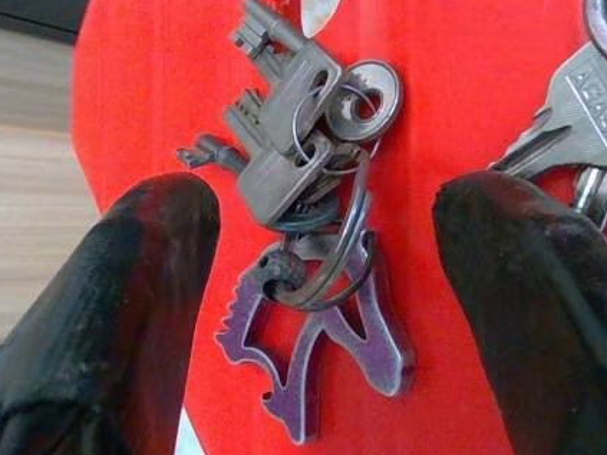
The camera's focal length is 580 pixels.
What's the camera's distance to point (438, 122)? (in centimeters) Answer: ~11.5 cm
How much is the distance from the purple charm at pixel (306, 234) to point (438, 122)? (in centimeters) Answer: ~3.9 cm
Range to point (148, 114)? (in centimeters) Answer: ~21.6 cm
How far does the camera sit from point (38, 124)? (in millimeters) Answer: ~705 mm
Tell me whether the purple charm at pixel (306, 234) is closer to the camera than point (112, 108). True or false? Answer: true
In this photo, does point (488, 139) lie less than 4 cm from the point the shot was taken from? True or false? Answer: false
